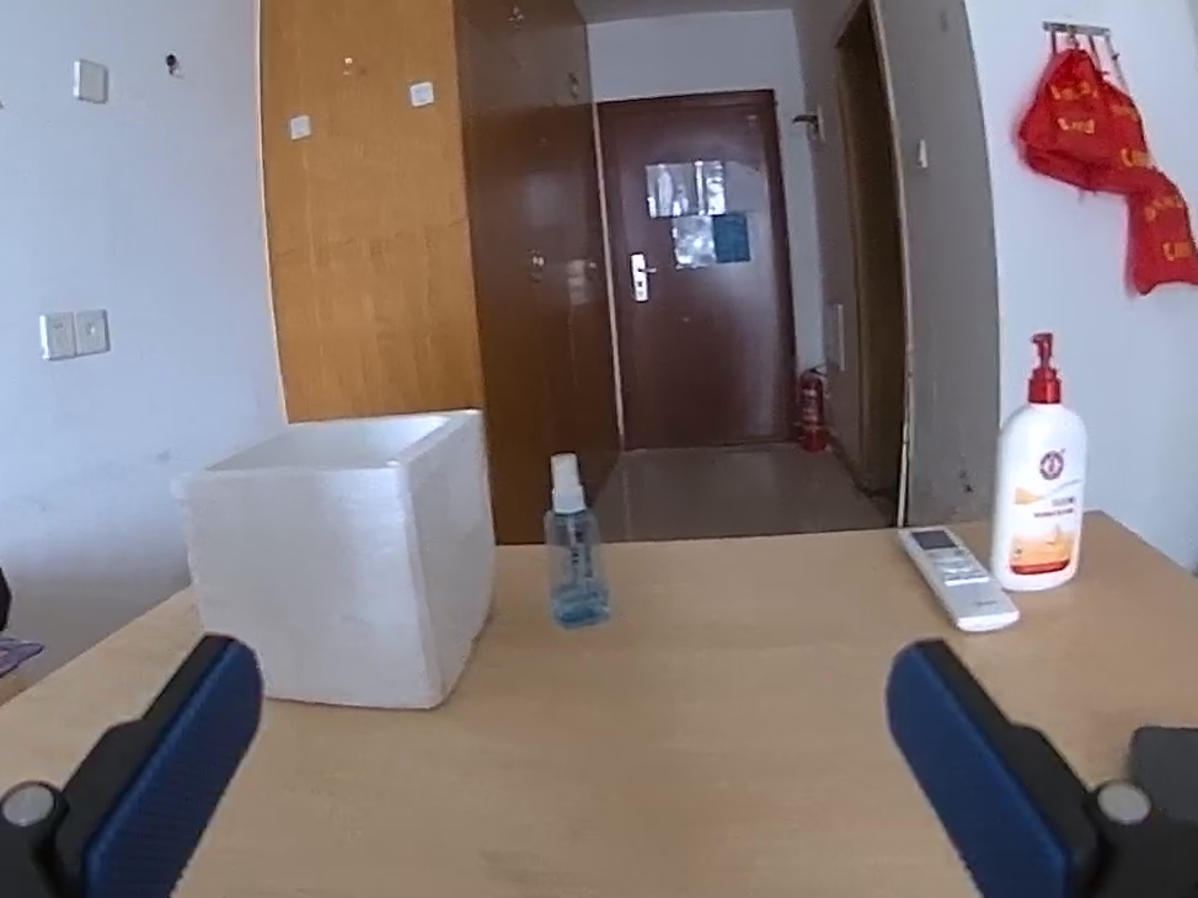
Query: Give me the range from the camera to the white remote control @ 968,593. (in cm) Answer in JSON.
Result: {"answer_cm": 47.7}
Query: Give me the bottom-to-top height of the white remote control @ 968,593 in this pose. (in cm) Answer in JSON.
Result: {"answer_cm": 2.1}
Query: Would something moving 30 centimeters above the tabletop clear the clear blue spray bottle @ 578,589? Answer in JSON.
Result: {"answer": true}
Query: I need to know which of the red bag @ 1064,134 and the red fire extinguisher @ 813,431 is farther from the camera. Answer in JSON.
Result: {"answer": "red fire extinguisher"}
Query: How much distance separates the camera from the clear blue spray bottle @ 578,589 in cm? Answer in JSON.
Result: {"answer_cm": 55.3}
